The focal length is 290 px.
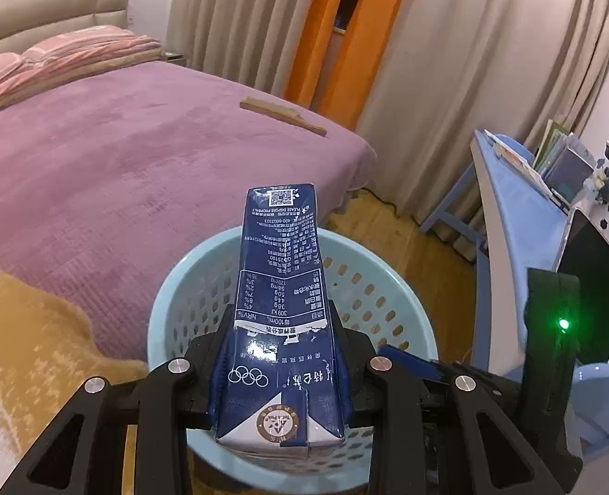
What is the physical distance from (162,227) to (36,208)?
31.0 cm

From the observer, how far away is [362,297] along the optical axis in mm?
350

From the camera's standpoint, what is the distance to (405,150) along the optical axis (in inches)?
61.57

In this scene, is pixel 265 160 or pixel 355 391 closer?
pixel 355 391

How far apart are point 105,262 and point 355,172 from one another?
96.9 cm

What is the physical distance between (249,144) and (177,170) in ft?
0.82

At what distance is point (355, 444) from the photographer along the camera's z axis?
22.2 cm

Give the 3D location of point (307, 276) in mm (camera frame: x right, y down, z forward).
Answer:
(1, 11, 111)

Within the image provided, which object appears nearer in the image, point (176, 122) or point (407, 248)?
point (176, 122)

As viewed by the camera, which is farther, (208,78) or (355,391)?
(208,78)

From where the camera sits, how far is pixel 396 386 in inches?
2.70

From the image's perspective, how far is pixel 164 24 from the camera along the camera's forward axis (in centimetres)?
171.6

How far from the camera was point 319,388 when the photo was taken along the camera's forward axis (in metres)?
0.08

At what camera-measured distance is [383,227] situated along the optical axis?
64.25 inches

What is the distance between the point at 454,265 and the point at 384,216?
545mm

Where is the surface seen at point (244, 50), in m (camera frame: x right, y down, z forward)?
(-0.382, -1.342, 1.581)

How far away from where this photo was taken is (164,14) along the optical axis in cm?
163.8
